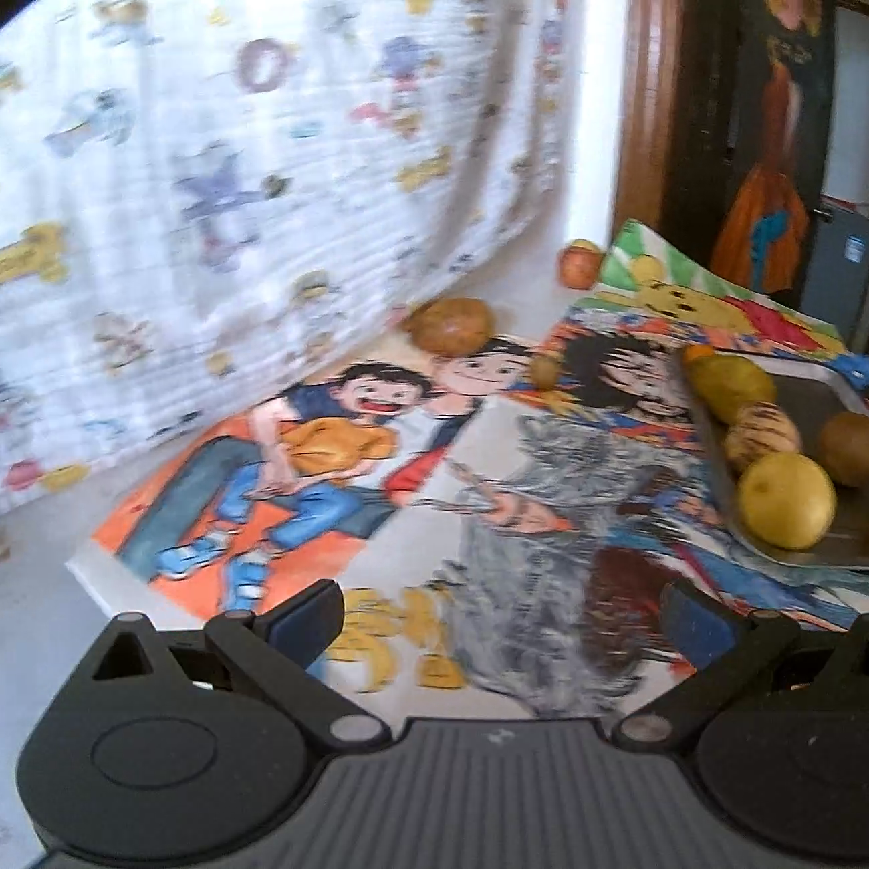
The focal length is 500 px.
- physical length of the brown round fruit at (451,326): 8.2 cm
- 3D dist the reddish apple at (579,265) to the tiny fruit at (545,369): 31.5 cm
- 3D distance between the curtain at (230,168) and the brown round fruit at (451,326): 23.6 cm
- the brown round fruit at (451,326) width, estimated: 5.3 cm
